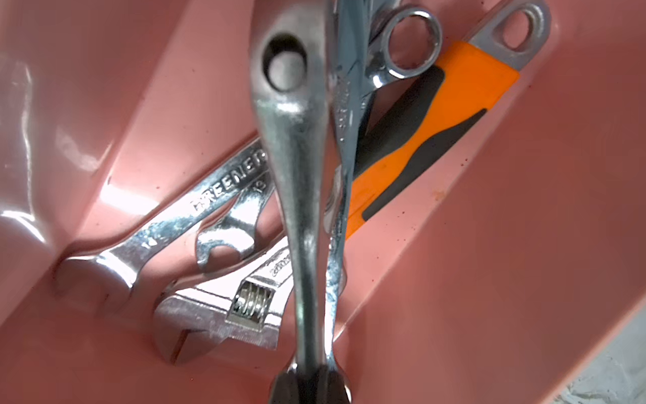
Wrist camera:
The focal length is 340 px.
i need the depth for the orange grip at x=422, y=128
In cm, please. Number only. 12.9
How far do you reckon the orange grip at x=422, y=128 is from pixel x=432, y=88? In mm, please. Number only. 14
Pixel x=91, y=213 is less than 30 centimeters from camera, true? Yes.
